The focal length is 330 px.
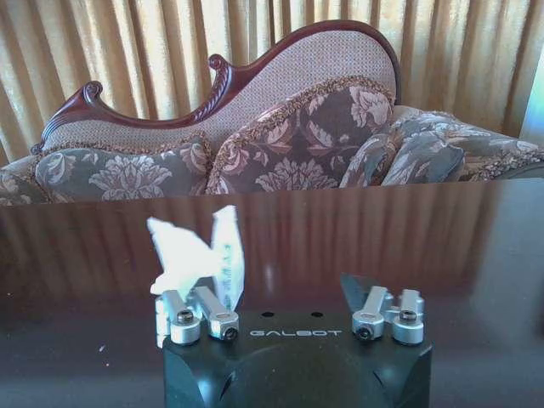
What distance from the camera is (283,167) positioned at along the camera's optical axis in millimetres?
1278

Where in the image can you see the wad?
(193, 253)

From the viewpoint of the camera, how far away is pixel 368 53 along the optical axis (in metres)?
1.394

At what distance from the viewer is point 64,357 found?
0.624 feet

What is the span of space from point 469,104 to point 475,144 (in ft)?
4.957

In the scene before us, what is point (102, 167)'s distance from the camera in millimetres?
1310

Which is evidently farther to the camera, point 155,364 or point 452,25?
point 452,25

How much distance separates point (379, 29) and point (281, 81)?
0.904 meters

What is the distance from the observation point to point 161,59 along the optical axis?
189.1 centimetres

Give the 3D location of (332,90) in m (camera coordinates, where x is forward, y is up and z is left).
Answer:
(1.239, 0.432, -0.240)

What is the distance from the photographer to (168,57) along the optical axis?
6.209 feet

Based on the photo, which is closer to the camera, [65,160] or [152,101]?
[65,160]

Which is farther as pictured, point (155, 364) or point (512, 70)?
point (512, 70)

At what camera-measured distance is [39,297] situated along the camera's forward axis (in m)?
0.238

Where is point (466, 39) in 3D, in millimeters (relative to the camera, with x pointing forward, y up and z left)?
(1926, 976, -1156)

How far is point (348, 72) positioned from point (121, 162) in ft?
3.284

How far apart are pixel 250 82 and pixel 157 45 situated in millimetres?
759

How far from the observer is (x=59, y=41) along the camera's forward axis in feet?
6.101
